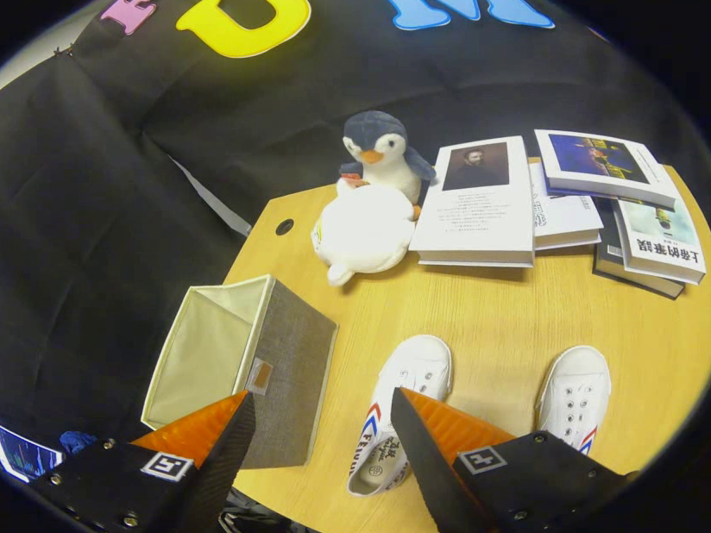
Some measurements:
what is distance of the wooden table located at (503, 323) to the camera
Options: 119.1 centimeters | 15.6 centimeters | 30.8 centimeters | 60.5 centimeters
30.8 centimeters

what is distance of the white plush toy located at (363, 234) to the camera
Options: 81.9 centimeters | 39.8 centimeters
39.8 centimeters

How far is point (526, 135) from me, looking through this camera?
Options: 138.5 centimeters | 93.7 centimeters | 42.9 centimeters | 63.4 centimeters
42.9 centimeters

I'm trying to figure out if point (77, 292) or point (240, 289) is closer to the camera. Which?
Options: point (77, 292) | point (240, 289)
point (240, 289)

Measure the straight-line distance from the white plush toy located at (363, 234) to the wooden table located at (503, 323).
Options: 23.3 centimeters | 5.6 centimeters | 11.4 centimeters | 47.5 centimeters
23.3 centimeters

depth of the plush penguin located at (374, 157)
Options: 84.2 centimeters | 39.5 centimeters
39.5 centimeters

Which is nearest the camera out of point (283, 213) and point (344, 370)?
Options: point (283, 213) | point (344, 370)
point (344, 370)

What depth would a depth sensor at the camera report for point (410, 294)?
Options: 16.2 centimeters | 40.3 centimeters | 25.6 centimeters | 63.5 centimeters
40.3 centimeters

